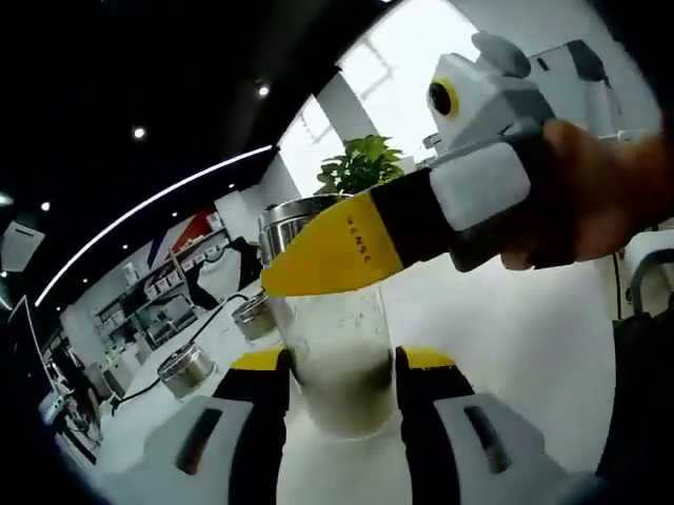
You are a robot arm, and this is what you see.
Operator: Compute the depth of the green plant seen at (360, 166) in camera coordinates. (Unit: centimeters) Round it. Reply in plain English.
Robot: The green plant seen at (360, 166) appears at a camera distance of 86 centimeters.
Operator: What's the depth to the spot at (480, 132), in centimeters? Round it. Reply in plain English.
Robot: In this image, the depth of the spot at (480, 132) is roughly 9 centimeters.
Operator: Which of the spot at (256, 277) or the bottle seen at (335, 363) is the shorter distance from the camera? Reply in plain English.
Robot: Between the bottle seen at (335, 363) and the spot at (256, 277), the nearer to the camera turns out to be the bottle seen at (335, 363).
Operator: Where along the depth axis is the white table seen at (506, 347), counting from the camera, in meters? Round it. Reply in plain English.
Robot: From where the picture was taken, the white table seen at (506, 347) is about 0.10 meters away.
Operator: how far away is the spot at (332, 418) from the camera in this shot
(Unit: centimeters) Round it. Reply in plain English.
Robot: The spot at (332, 418) is at a depth of 9 centimeters.
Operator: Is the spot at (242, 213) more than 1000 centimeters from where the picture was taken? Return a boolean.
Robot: false
